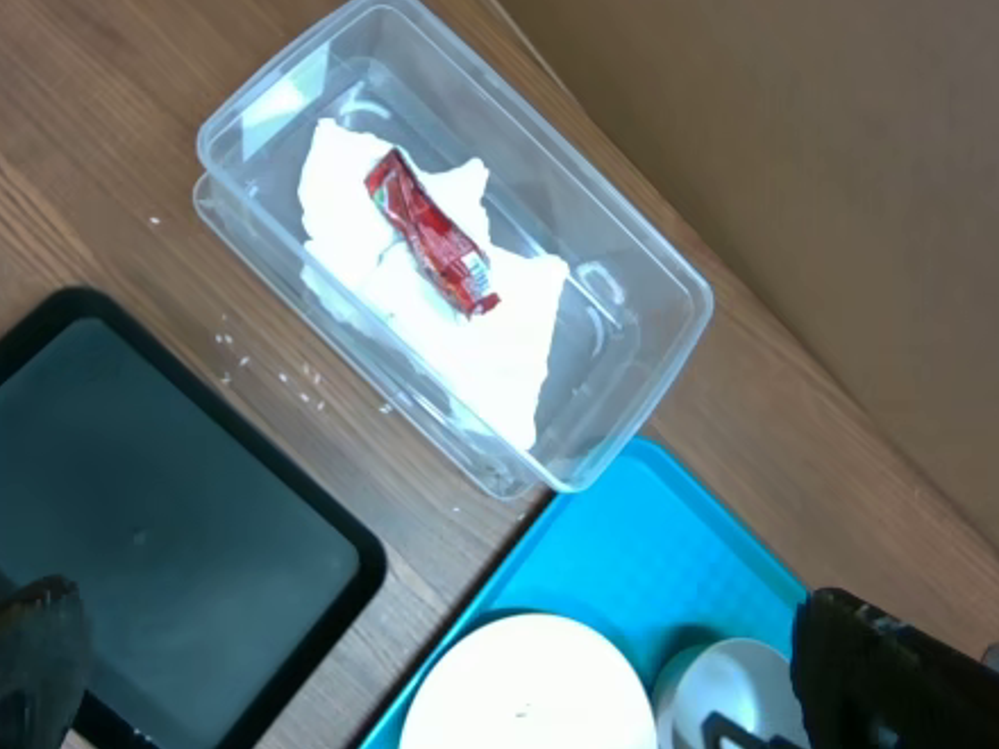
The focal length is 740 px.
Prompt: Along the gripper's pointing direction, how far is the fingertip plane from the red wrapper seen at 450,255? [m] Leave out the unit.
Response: 0.437

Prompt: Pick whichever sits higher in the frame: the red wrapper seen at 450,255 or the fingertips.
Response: the red wrapper seen at 450,255

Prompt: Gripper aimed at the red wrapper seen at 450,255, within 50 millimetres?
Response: no

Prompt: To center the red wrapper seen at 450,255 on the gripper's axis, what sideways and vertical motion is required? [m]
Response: right: 0.002; down: 0.097

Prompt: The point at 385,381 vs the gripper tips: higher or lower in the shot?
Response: higher

